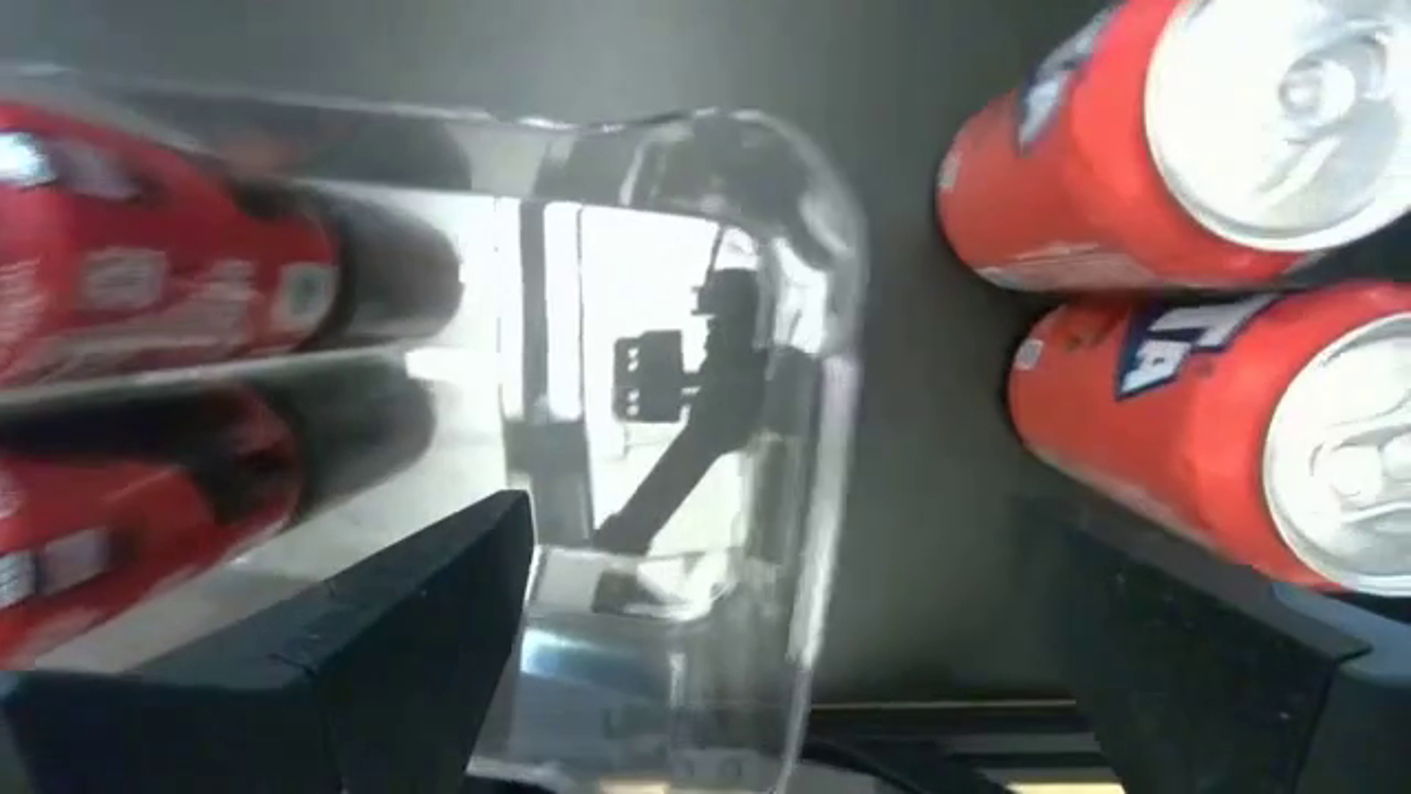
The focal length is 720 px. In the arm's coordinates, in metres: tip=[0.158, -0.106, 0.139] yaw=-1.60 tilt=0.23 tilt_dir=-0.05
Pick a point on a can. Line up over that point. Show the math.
Can: pixel (1187, 157)
Spot straight below the gripper: (739, 412)
Offset right in the image ≈ 0.071 m
Offset up in the image ≈ 0.060 m
Image right, in the arm's axes = (cos(yaw), sin(yaw)) = (cos(-1.60), sin(-1.60)) = (-0.029, -1.000)
Image up, in the arm's axes = (-sin(yaw), cos(yaw)) = (1.000, -0.029)
Move = offset right · image right + offset up · image up = 0.071 · (-0.029, -1.000) + 0.060 · (1.000, -0.029) = (0.058, -0.073) m
Goal = tip + move = (0.158, -0.106) + (0.058, -0.073) = (0.216, -0.179) m
Distance to move = √(0.058² + (-0.073)²) = 0.093 m
Already lined up (within 0.02 m)? 0.093 ≥ 0.02, so no
